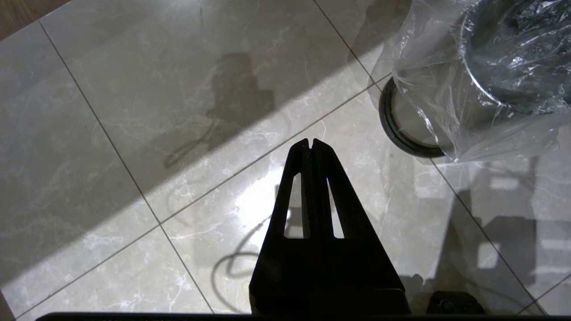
depth offset the surface at [386, 51] relative to the surface at [544, 97] - 0.340 meters
the surface at [121, 122] z distance from camera - 0.696 meters
the surface at [515, 247] range from camera - 0.660 meters
distance the surface at [544, 97] to the surface at [515, 247] - 0.431 meters
line length the surface at [109, 47] to the surface at [386, 51] - 0.700 meters
Euclidean the surface at [475, 255]–the surface at [121, 122] - 0.891 meters
